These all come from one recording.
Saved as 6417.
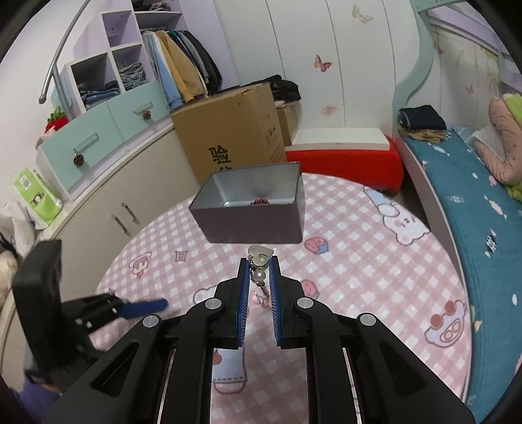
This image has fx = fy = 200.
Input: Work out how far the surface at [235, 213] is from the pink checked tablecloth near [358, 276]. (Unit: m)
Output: 0.165 m
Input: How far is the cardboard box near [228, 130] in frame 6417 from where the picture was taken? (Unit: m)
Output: 0.848 m
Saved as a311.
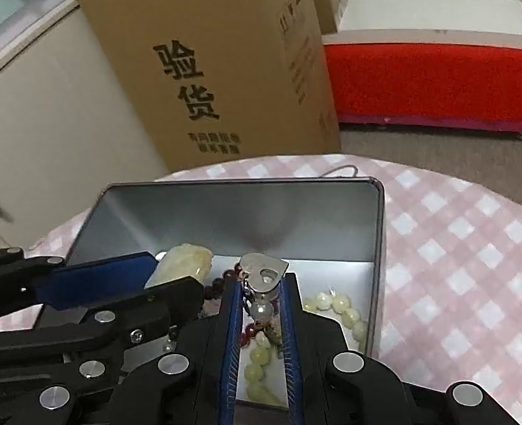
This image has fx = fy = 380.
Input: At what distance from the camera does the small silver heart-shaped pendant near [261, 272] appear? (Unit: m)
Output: 0.129 m
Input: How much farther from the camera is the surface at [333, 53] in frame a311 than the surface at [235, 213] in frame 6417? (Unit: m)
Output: 0.806 m
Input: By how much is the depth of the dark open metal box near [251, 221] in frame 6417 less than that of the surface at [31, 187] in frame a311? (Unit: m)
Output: 0.491 m
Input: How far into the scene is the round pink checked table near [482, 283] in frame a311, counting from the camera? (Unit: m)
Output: 0.175 m
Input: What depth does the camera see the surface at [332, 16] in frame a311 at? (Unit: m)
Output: 1.007 m
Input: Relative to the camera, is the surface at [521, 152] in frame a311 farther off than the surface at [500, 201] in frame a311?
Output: Yes
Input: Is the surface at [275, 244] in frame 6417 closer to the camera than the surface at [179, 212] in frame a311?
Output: No
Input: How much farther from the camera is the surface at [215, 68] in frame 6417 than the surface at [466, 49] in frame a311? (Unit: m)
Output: 0.234 m
